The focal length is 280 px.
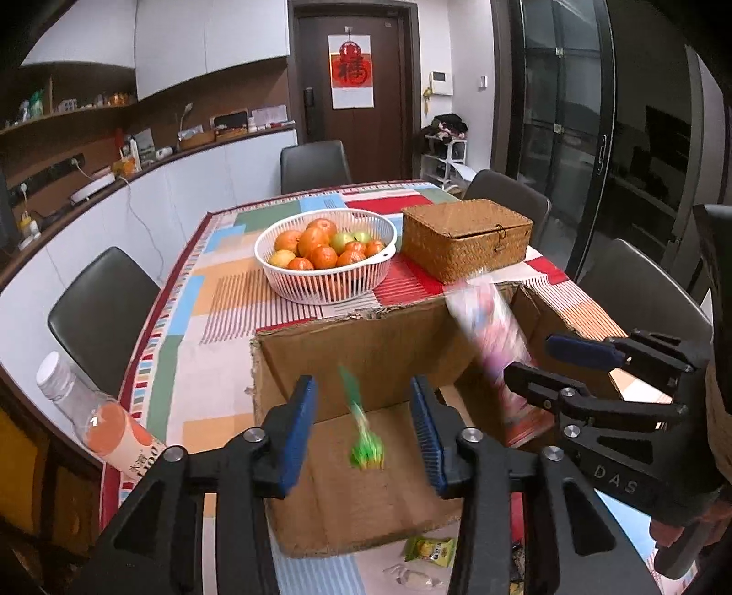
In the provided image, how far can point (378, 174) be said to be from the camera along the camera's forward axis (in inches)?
87.53

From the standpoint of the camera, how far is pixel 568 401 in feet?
0.306

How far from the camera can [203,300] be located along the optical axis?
47.7cm

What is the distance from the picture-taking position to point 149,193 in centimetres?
112.4

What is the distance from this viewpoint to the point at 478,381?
0.970 ft

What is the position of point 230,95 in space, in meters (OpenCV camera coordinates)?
(-0.902, -1.471, 1.338)

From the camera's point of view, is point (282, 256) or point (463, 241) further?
point (282, 256)

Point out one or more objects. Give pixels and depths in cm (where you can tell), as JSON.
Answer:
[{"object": "wicker box", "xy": [466, 238], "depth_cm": 43.1}, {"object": "green-wrapped lollipop", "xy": [364, 446]}, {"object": "packet", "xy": [489, 338], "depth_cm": 15.2}, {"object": "open cardboard box", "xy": [320, 357], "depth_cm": 21.2}]

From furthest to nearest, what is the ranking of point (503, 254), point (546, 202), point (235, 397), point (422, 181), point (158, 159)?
point (158, 159) → point (422, 181) → point (546, 202) → point (503, 254) → point (235, 397)

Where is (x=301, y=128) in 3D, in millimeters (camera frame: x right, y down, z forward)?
(-454, -1354, 1734)

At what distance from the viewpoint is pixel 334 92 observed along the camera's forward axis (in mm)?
1673

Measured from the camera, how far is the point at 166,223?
4.381ft

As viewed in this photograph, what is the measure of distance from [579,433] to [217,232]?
898 mm

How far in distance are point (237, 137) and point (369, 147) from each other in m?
1.106

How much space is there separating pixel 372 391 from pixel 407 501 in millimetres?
116

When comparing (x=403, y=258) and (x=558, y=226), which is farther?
(x=558, y=226)

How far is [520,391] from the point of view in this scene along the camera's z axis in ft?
0.445

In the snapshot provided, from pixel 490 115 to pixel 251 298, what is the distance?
189.3 centimetres
